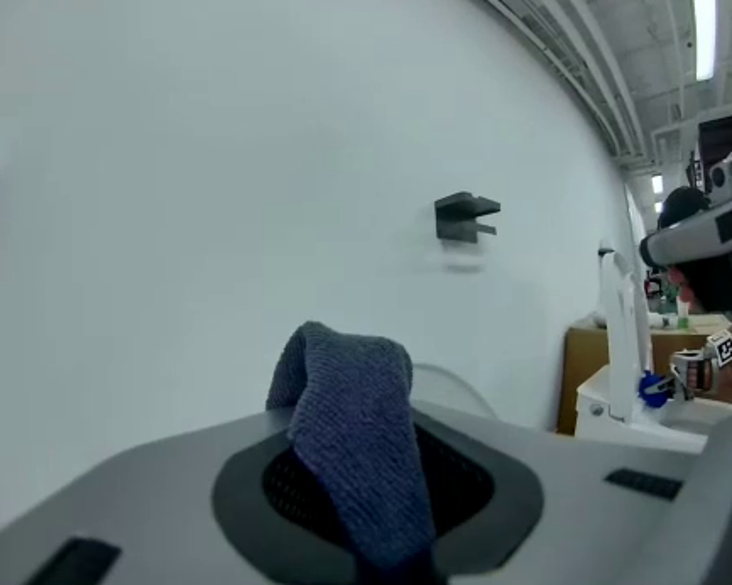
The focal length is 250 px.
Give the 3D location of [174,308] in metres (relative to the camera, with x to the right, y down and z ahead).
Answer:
(-0.303, 0.028, 0.352)

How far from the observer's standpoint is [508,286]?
78.8 cm

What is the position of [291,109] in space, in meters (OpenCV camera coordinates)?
(-0.152, -0.371, 0.437)

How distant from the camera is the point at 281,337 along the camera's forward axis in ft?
1.44

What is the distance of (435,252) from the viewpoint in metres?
0.62

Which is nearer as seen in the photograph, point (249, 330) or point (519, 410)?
point (249, 330)

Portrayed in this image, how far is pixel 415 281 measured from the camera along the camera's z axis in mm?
586

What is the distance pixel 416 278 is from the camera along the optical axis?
58.8 cm

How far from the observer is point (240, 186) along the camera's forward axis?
39.9cm

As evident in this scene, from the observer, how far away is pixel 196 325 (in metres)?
0.37

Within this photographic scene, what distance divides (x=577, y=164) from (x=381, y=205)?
69.48 inches

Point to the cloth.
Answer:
(354, 431)

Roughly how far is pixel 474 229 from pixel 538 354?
671 millimetres

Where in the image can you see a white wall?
[220,154]

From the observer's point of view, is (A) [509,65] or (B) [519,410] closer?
(B) [519,410]

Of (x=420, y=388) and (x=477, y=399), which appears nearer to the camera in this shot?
(x=420, y=388)

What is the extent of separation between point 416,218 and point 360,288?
22.7 centimetres

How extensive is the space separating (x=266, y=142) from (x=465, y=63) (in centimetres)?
90.4

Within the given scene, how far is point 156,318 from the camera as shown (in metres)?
0.34
